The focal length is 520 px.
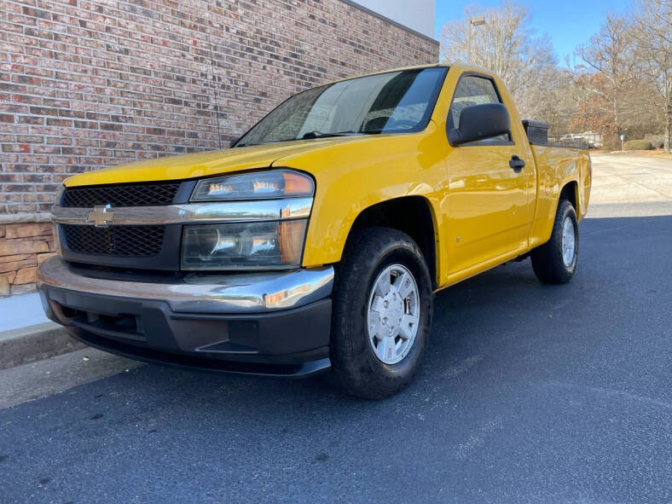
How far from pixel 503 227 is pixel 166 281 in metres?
2.51

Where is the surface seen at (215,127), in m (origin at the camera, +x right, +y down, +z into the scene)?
(-1.47, -1.51, 6.37)

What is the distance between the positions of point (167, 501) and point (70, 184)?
179cm

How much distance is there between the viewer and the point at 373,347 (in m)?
2.60

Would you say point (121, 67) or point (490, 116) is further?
point (121, 67)

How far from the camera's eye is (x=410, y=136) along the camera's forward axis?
2942mm

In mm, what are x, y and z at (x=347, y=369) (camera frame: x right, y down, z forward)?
(54, 553, 2462)

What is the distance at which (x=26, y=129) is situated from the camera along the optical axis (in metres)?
4.58

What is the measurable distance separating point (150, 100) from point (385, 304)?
162 inches

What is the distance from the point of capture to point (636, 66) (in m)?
38.4

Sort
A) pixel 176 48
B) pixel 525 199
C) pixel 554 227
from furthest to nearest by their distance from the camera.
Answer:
pixel 176 48
pixel 554 227
pixel 525 199

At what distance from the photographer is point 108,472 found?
7.17 ft

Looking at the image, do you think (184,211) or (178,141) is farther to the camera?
(178,141)

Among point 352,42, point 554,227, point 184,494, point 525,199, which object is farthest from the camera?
point 352,42

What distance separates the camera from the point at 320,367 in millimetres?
2338

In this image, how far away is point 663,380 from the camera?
114 inches

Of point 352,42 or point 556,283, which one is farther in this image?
point 352,42

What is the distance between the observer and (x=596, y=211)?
41.6 ft

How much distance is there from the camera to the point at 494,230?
3.69m

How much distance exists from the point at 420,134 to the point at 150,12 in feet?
13.1

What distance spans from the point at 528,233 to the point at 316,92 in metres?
2.08

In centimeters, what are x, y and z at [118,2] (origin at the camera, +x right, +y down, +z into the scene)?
(-219, -251, 526)

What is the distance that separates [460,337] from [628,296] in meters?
1.96
